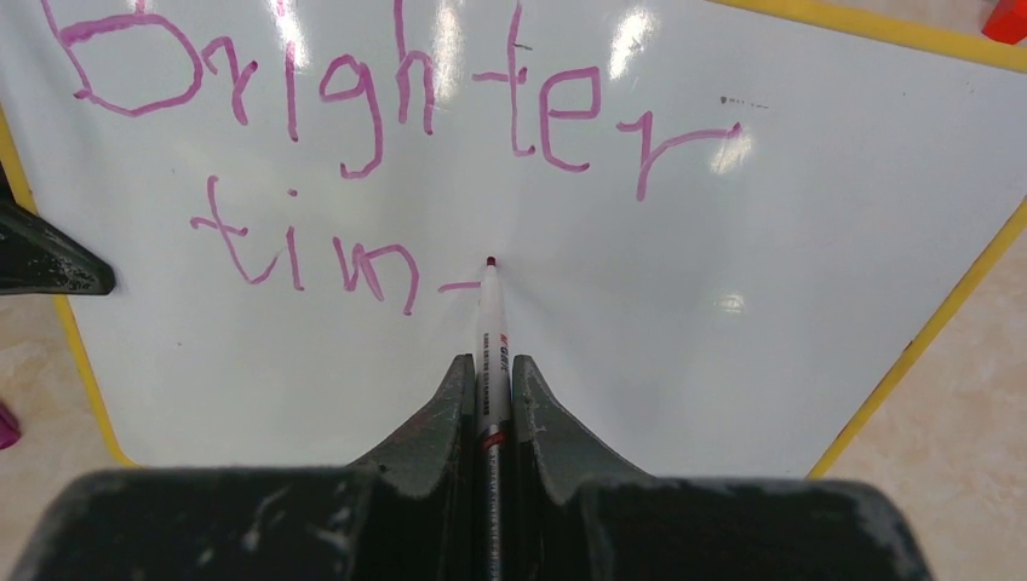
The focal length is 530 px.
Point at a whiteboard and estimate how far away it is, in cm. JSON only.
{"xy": [729, 176], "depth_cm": 17.2}
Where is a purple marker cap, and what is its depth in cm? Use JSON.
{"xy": [9, 423], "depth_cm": 30.8}
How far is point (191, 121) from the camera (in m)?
0.175
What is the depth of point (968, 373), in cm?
35.1
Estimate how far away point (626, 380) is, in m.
0.224
